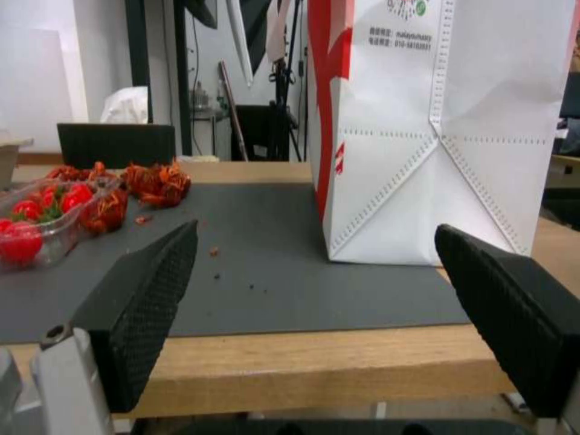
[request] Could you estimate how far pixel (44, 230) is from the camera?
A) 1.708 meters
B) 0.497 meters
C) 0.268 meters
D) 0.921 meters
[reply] C)
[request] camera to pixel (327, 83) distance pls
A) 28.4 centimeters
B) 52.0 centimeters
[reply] A)
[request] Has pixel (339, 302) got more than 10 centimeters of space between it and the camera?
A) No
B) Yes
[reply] B)
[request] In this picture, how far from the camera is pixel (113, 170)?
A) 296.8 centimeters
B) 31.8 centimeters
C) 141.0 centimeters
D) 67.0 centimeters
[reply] D)
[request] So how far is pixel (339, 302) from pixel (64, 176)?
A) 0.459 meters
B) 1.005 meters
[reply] A)
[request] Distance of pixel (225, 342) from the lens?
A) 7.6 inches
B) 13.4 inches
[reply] A)
